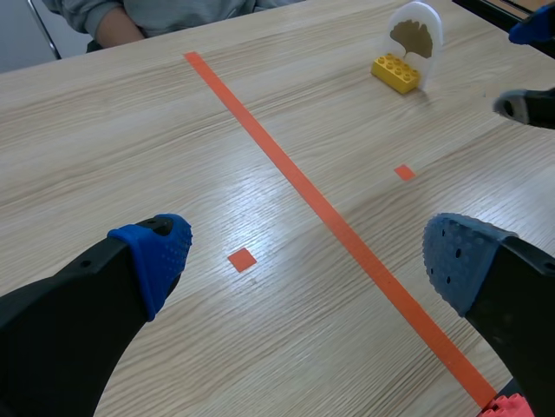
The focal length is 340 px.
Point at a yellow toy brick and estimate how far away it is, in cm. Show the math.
Location: (390, 69)
Edges: (375, 59), (416, 86)
Size in pixels = √((416 - 375)² + (86 - 59)²) = 49 px
Actual size ≈ 7.0 cm
Distance from the camera = focal length × actual size / size in pixels = 340 × 7.0 / 49 = 48.6 cm
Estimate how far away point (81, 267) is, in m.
0.080
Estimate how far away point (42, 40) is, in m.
0.910
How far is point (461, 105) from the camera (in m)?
0.479
